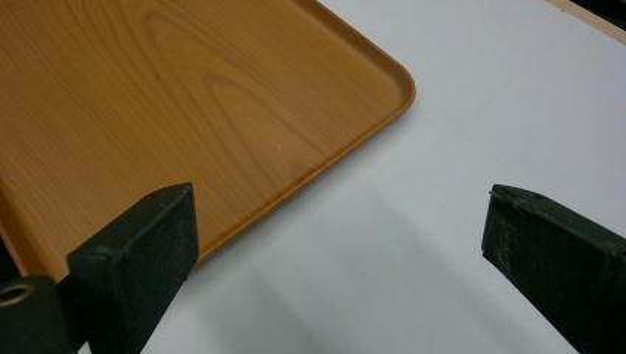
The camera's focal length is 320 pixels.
Straight-line distance, the spot at pixel (78, 70) to the spot at pixel (247, 154)?
(1) 0.09 metres (2) 0.14 metres (3) 0.05 metres (4) 0.22 metres
(2)
Straight-line distance, the spot at pixel (22, 124) to the spot at pixel (19, 251)?
(1) 0.02 metres (2) 0.09 metres (3) 0.04 metres
(2)
Straight-line distance, the spot at pixel (597, 165) to the spot at pixel (408, 176)?
(1) 0.09 metres (2) 0.15 metres
(2)
Give the depth of the spot at pixel (213, 258) relative to the camera.
(1) 0.81 metres (2) 0.37 metres (3) 0.17 metres (4) 1.74 metres
(3)
